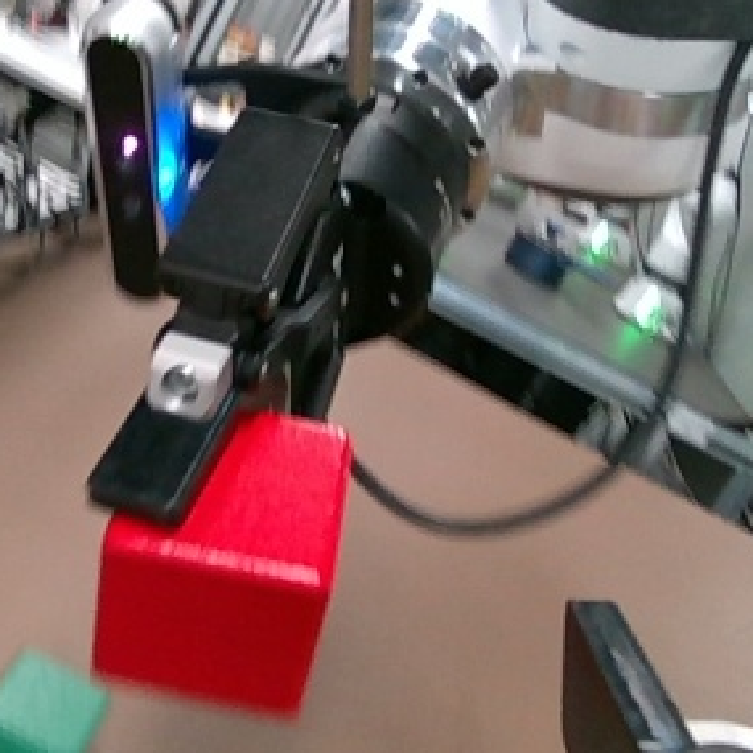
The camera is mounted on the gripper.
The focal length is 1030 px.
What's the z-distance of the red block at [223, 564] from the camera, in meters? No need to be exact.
Its depth is about 0.26 meters.
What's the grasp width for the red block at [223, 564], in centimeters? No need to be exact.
Roughly 6 centimeters.
